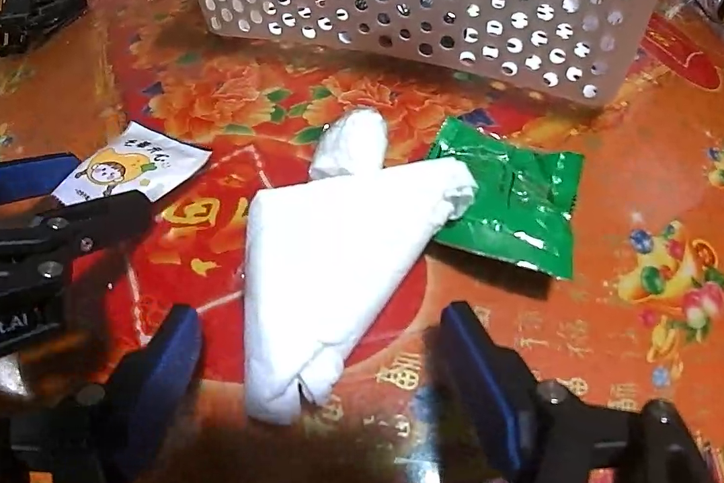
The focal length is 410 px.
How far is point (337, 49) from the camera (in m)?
0.25
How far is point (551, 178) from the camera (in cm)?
15.1
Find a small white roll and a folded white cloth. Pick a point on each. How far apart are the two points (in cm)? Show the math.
Small white roll: at (355, 142), depth ≈ 15.5 cm
Folded white cloth: at (325, 249), depth ≈ 11.8 cm
Offset across the image ≈ 3.8 cm
Depth offset = 15.5 − 11.8 = 3.7 cm
Total distance = √(offset across the image² + depth offset²) = √(3.8² + 3.7²) = 5.3 cm
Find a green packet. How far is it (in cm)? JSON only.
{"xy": [516, 202], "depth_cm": 14.2}
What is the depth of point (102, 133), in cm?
22.0
